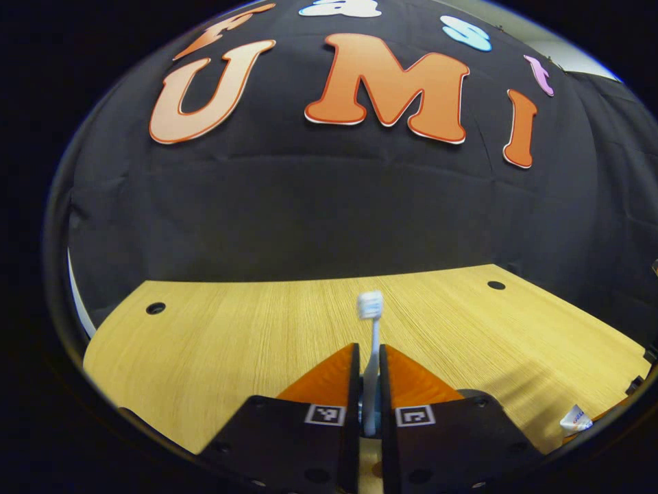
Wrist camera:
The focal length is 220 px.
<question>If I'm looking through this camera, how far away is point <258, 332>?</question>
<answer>32.9 cm</answer>
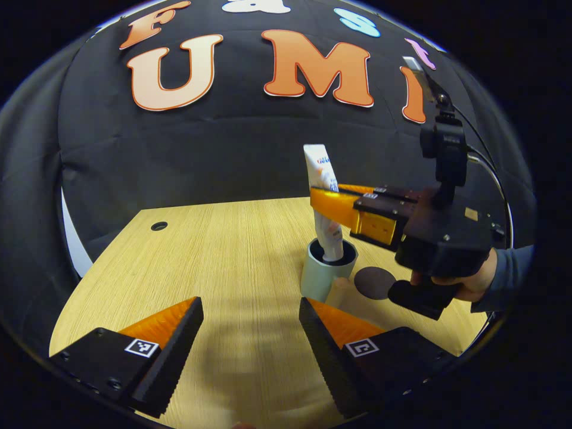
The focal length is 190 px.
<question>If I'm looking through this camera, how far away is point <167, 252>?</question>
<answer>37.7 cm</answer>
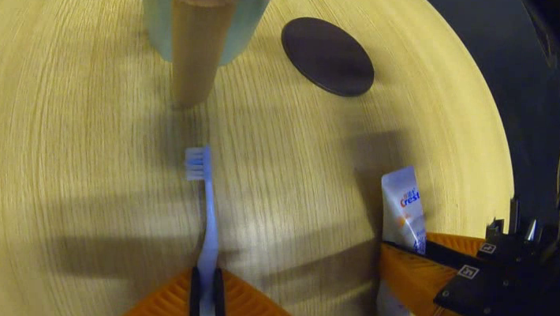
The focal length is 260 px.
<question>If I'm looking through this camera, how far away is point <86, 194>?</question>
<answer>12.0 cm</answer>
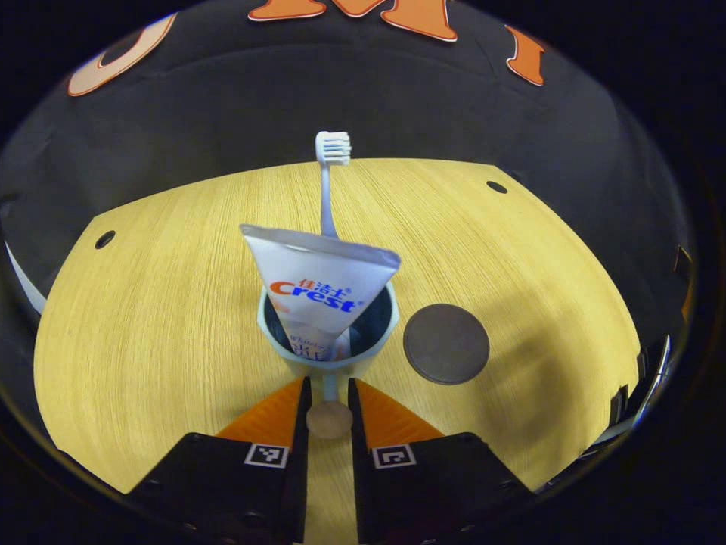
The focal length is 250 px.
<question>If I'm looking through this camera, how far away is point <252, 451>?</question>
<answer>5.6 cm</answer>
